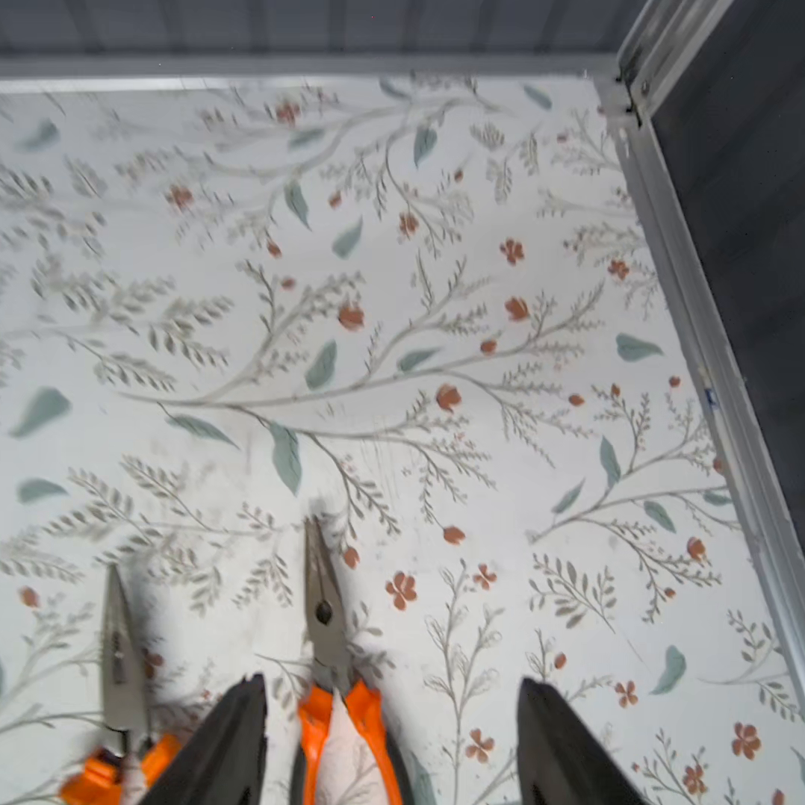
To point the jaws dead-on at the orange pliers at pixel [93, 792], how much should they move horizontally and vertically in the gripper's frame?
left by 12.6 centimetres; down by 13.2 centimetres
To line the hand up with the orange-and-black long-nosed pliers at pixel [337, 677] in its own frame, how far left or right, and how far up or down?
left by 3.0 centimetres; down by 11.8 centimetres
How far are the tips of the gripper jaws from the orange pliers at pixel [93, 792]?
approximately 19.2 centimetres
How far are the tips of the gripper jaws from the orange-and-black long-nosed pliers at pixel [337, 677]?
approximately 15.7 centimetres
